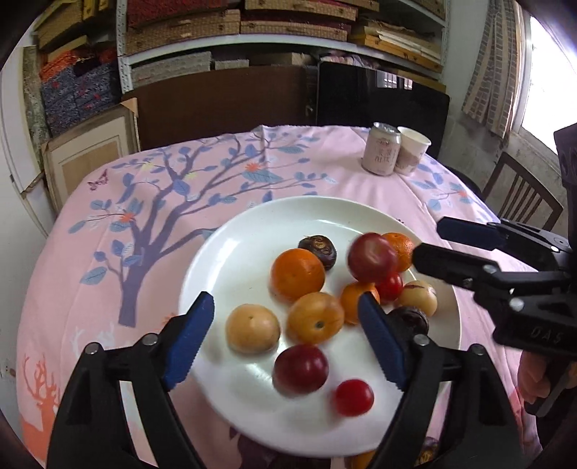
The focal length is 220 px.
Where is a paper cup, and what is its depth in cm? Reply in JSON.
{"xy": [415, 144], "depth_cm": 33.2}
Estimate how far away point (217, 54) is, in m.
0.767
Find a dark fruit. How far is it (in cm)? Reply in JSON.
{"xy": [319, 245], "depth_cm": 21.2}
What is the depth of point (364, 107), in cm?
93.3
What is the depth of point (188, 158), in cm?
38.6
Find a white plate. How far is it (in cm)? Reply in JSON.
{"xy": [231, 266], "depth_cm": 20.7}
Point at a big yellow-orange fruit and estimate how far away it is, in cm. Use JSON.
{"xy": [317, 315], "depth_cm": 15.3}
